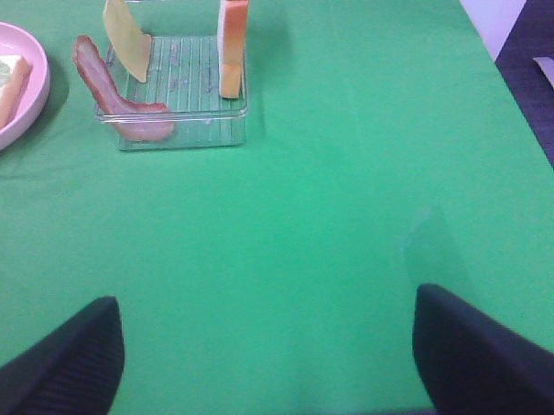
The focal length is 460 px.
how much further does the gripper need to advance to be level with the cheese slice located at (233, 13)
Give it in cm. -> 31.7 centimeters
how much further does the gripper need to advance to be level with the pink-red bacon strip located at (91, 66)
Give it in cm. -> 30.6 centimeters
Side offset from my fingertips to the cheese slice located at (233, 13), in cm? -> 1.6 centimeters left
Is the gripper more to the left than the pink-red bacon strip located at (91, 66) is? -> no
